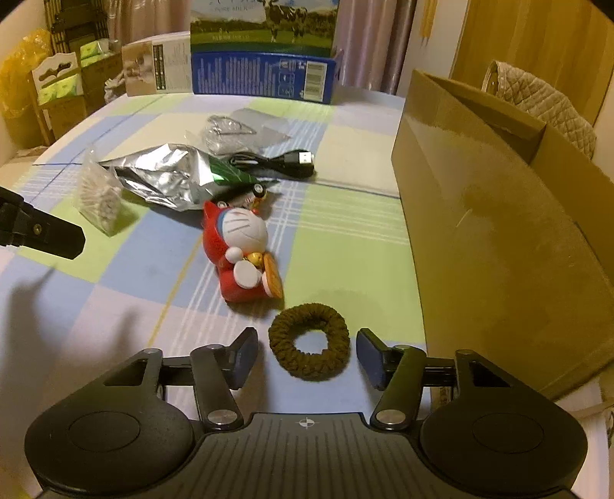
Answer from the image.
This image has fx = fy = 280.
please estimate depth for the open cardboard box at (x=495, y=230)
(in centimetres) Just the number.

11.0

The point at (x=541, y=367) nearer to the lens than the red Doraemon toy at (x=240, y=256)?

yes

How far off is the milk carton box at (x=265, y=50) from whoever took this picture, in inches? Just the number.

15.7

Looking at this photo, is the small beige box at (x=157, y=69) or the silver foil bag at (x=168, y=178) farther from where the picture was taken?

small beige box

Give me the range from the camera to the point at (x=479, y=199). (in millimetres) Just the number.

125

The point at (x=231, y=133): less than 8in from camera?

no

